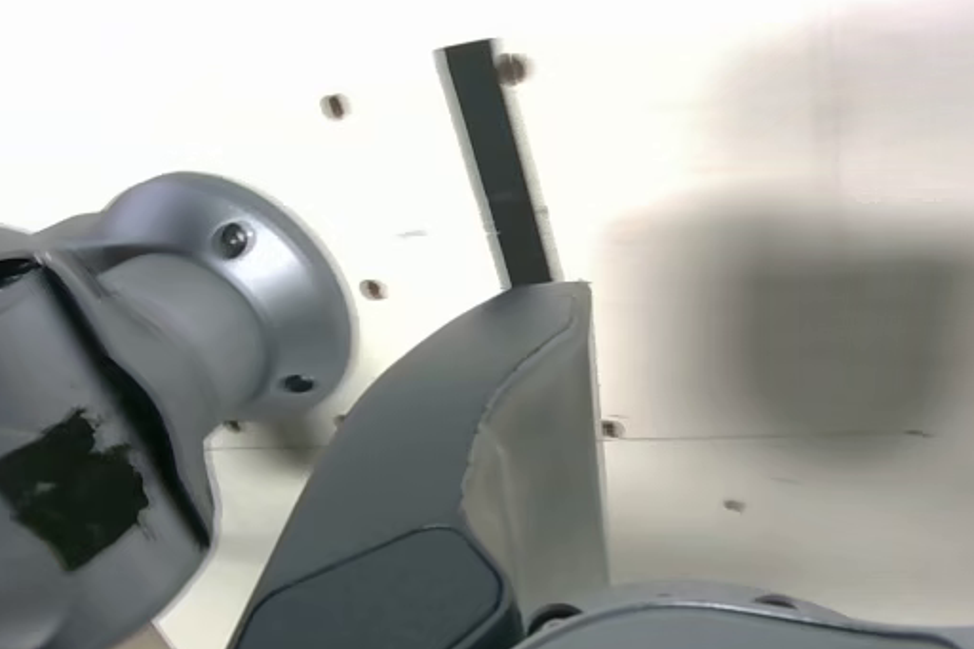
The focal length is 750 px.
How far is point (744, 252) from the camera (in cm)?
23.9
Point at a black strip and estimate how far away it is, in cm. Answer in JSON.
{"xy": [476, 96], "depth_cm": 23.2}
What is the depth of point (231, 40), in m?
0.240
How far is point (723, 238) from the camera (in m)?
0.239
